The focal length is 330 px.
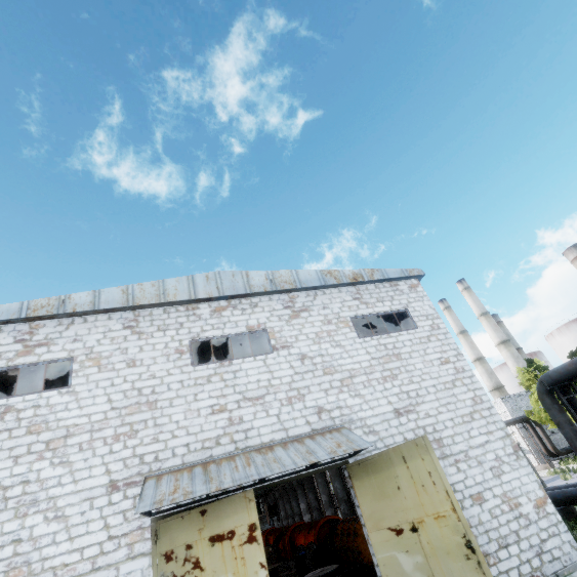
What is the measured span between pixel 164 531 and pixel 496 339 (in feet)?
216

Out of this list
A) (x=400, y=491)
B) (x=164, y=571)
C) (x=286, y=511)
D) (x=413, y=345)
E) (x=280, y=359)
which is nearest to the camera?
(x=164, y=571)

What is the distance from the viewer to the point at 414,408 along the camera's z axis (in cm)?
1156

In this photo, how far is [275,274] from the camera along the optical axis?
13866 mm

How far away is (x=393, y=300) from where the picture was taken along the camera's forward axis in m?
14.5

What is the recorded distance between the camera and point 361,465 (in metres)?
9.66

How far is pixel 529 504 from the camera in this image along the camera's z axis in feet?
33.5

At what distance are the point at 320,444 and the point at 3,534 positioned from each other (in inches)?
317

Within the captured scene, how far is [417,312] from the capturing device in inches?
567

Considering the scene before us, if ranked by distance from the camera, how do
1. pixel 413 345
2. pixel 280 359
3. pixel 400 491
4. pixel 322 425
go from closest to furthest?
pixel 400 491 → pixel 322 425 → pixel 280 359 → pixel 413 345

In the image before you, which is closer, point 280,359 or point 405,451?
point 405,451

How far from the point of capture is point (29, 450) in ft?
29.1

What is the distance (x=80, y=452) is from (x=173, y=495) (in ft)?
10.9

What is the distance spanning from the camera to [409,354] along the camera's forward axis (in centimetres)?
1296

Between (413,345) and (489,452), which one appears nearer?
(489,452)

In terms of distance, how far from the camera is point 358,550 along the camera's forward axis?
536 inches

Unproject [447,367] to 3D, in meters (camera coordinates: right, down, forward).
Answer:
(6.38, 3.21, 12.89)

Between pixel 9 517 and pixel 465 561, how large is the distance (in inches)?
437

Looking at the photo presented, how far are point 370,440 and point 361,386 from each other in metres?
1.82

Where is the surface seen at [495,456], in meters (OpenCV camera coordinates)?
(7.18, 5.86, 10.99)

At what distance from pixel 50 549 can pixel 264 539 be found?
128 ft

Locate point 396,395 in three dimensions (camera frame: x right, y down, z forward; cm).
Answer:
(395, 394, 1176)

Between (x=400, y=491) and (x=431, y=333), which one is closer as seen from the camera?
(x=400, y=491)
